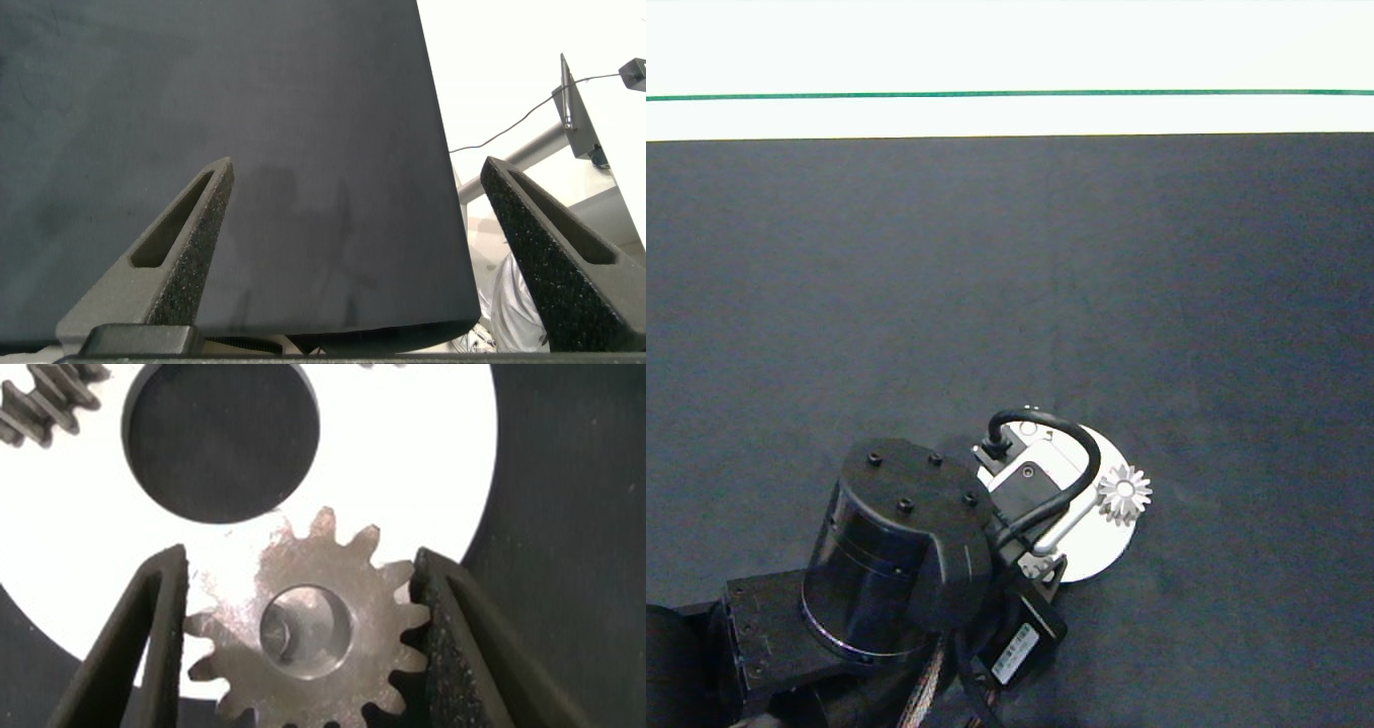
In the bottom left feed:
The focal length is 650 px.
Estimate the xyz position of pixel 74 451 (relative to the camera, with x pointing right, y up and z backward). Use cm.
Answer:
(-6.6, 2.5, -16.8)

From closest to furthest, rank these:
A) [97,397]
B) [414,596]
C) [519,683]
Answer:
[519,683] < [414,596] < [97,397]

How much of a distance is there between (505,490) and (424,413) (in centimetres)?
3.0

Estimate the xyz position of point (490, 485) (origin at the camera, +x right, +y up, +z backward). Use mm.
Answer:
(44, 16, -180)

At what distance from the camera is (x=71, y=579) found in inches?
6.43

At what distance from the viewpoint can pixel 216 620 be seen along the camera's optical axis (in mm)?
106

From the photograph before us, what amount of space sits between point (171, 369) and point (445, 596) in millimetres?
111

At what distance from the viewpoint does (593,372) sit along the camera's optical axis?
18.7 cm

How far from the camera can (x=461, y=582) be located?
110 mm

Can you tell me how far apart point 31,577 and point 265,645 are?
0.086 metres

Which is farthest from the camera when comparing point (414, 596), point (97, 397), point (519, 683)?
point (97, 397)

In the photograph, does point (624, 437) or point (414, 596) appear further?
point (624, 437)

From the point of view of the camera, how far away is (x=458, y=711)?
0.323 feet

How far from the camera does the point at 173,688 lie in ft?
0.309

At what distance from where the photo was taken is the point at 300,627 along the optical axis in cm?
11.3

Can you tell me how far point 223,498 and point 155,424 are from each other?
0.028 m

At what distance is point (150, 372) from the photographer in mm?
177

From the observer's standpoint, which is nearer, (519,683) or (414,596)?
(519,683)

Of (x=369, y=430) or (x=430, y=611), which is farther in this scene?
(x=369, y=430)

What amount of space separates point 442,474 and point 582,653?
6.0 cm

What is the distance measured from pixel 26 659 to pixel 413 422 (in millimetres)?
119

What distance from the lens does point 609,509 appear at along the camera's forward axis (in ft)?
0.599

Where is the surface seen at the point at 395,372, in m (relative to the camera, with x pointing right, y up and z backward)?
(0.018, 0.045, -0.175)
